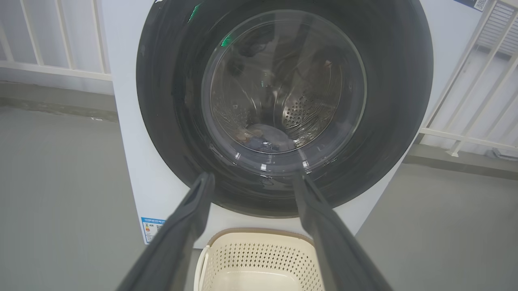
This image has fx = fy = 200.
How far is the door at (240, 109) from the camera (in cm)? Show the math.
True size ≈ 44.1 cm
Opposite edges: (140, 109), (425, 109)
Apparent size = 425 − 140 = 285 px
Distance = focal length × true size ÷ apparent size = 200 × 44.1 ÷ 285 = 30.9 cm
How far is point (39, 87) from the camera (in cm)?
102.0
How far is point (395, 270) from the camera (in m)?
0.569
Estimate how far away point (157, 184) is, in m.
0.415
